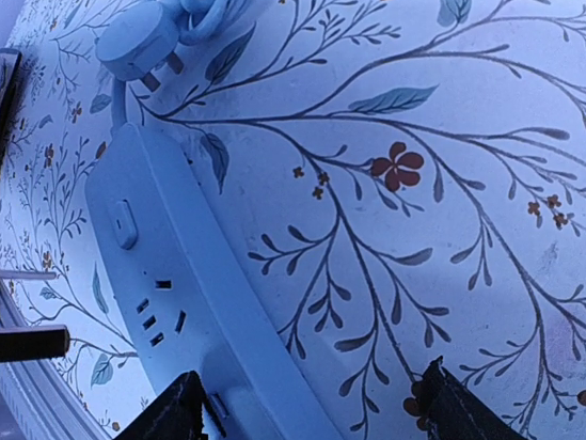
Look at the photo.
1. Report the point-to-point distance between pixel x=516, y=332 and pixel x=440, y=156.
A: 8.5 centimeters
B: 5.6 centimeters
B
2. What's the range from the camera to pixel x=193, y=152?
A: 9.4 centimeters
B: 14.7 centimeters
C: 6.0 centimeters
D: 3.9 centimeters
B
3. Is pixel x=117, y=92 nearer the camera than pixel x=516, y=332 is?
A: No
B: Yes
A
